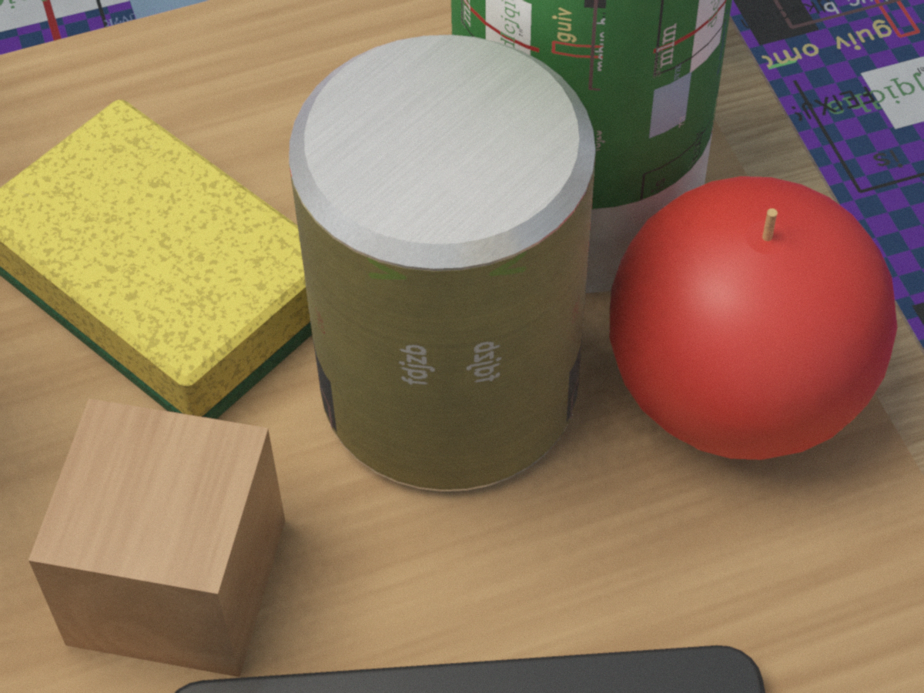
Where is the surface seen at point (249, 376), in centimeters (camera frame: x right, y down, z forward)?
(-6.1, 0.9, 53.0)

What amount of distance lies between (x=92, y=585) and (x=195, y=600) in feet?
0.088

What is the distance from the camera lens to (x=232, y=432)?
1.542 ft

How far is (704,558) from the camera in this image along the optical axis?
502 mm

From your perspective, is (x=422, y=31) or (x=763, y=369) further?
(x=422, y=31)

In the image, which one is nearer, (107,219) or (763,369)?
(763,369)

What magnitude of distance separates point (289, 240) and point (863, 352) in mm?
166

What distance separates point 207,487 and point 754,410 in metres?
0.140

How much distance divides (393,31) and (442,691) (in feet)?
0.790

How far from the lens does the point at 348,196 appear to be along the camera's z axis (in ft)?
1.421

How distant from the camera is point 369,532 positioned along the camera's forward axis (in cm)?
50.7

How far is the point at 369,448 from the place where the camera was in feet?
1.654

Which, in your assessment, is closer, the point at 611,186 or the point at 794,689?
the point at 794,689

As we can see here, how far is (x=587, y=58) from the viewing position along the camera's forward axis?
1.541 feet

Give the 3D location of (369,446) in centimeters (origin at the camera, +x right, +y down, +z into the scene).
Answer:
(-2.5, 2.7, 50.4)

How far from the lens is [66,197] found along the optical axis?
541mm

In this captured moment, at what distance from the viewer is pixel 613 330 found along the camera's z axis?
1.634 ft
